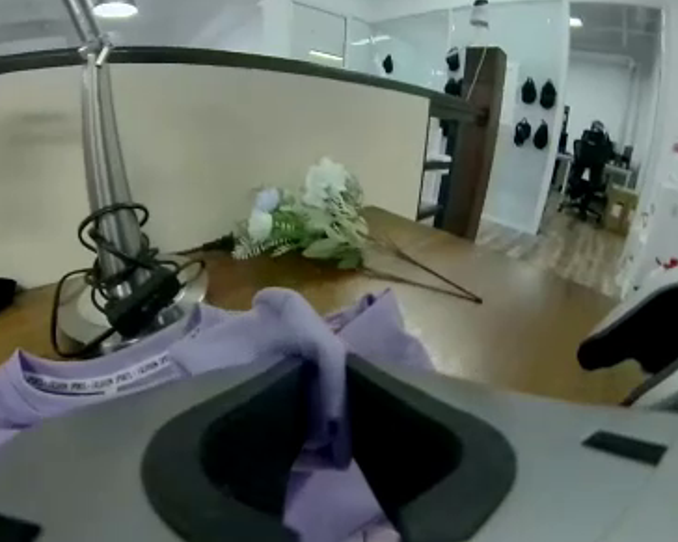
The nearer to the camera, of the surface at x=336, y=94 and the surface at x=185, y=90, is the surface at x=185, y=90.
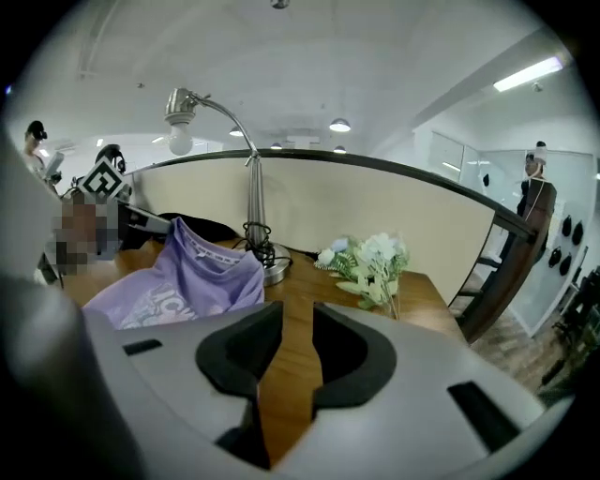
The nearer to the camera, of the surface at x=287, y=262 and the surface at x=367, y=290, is the surface at x=367, y=290.
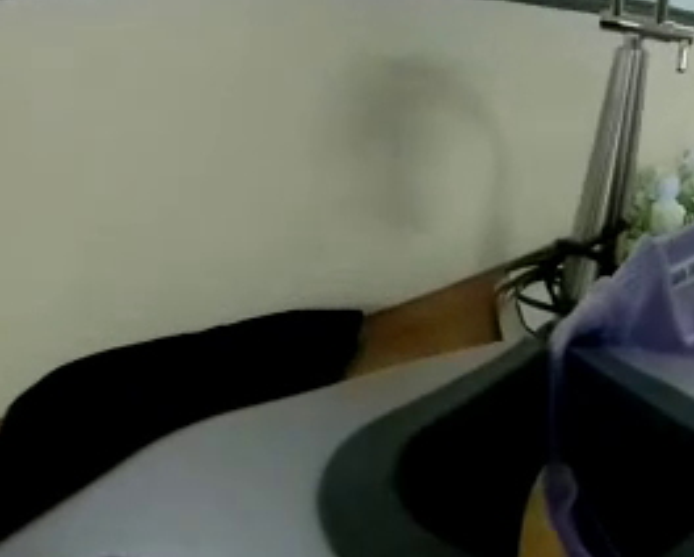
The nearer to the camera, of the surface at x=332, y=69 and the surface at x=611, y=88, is the surface at x=611, y=88.
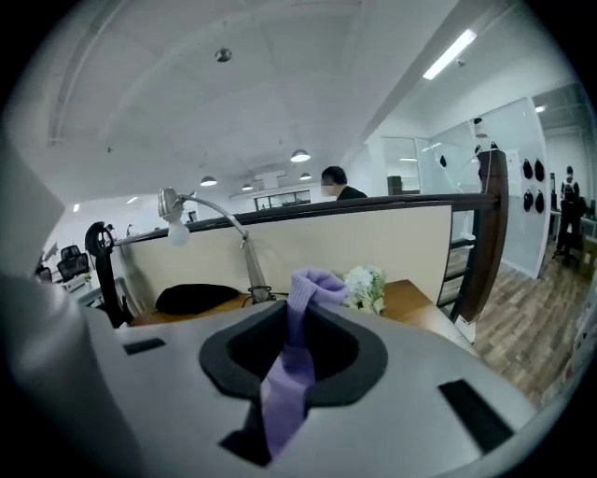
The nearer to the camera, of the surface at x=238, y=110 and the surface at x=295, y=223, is the surface at x=295, y=223.
